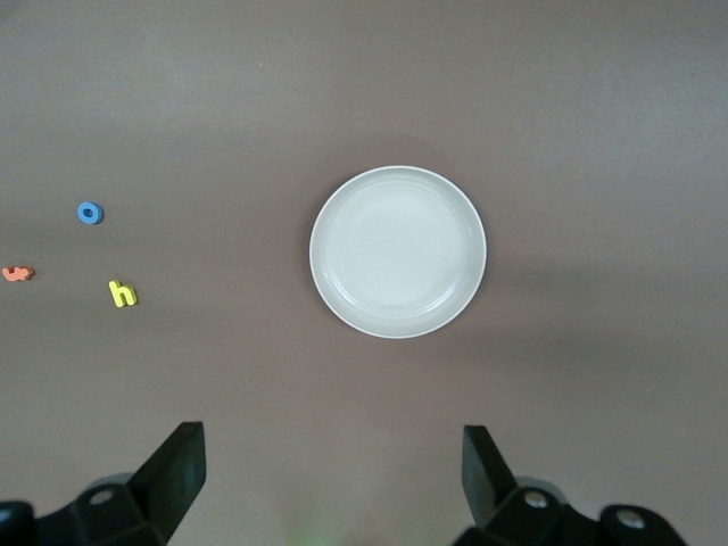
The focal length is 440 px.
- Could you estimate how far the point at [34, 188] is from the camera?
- 20.1 inches
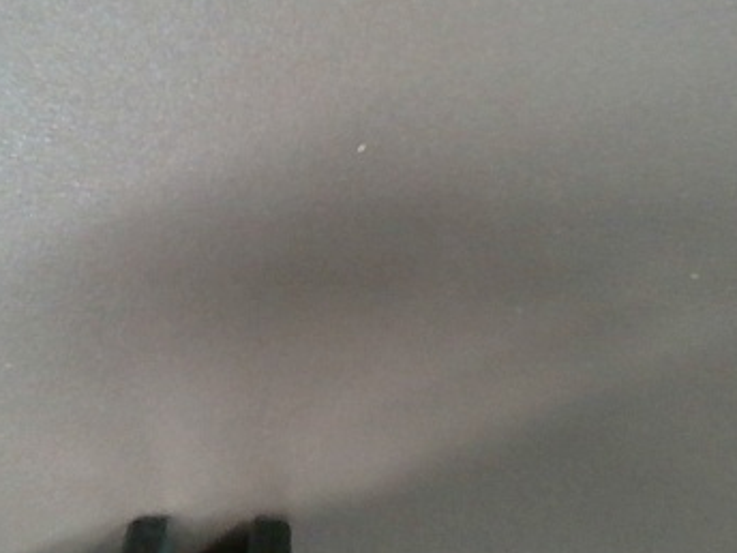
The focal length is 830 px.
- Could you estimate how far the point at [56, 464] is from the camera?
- 5.9 inches
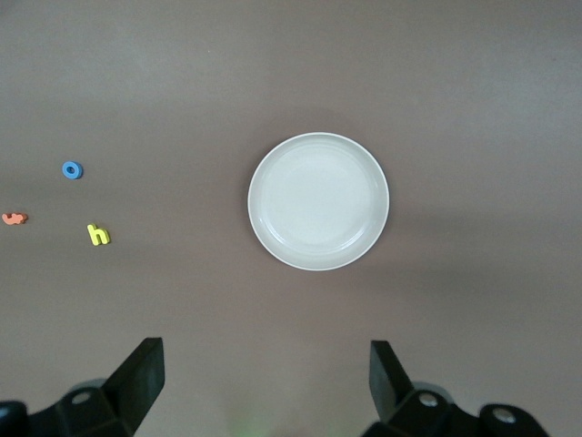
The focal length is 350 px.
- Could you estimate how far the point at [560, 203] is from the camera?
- 20.1 inches
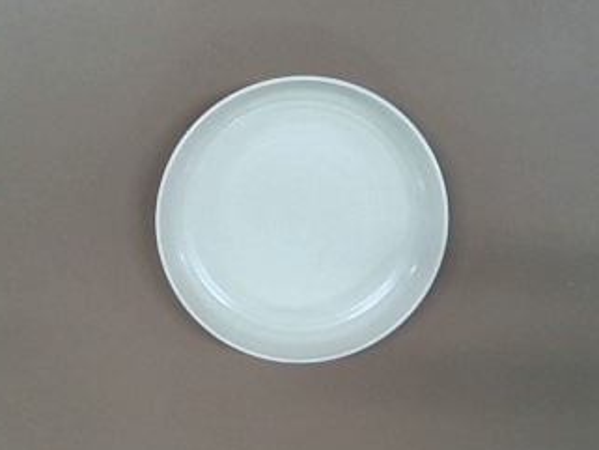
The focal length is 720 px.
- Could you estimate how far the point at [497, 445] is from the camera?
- 22.0 inches
